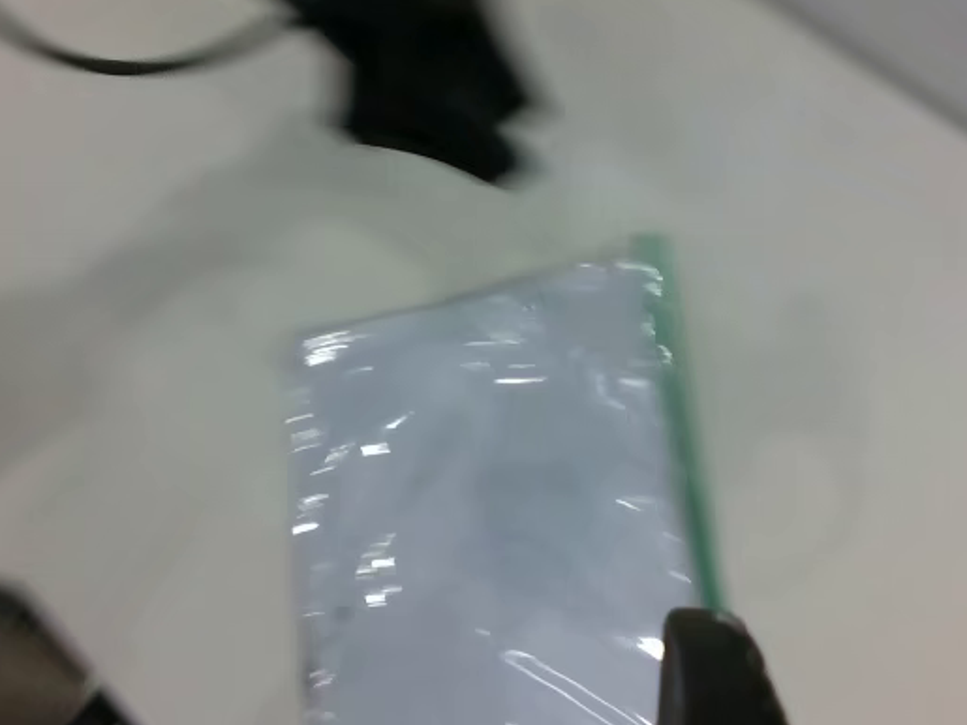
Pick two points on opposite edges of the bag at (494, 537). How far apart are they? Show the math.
Real size ≈ 23.1 cm
Endpoints: (293, 553), (701, 522)
Size in pixels = √((701 - 293)² + (553 - 522)²) = 409 px
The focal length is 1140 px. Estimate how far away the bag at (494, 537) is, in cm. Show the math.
Distance from the camera = focal length × real size / size in pixels = 1140 × 23.1 / 409 = 64.4 cm
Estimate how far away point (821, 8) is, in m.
0.708
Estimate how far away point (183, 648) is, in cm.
65.4
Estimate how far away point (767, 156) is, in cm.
69.0
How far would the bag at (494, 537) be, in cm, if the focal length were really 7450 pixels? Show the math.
Distance from the camera = focal length × real size / size in pixels = 7450 × 23.1 / 409 = 420.8 cm
